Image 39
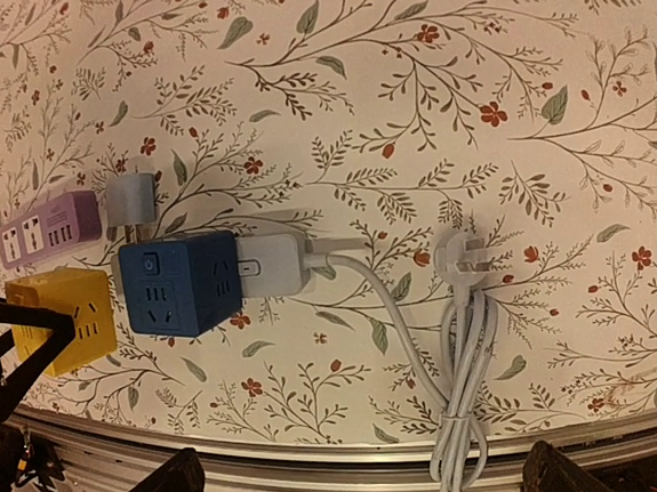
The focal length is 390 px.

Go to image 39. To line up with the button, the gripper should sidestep left.
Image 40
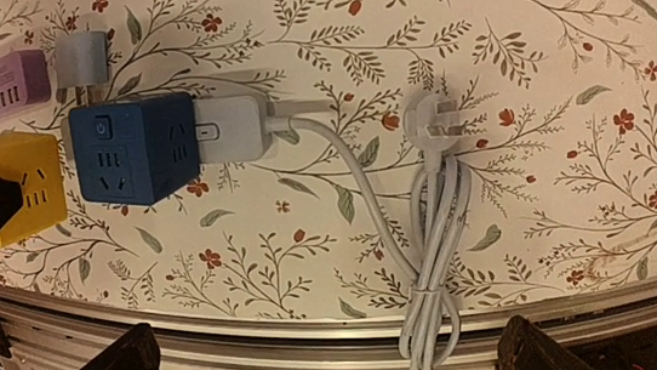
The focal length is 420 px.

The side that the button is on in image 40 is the left.
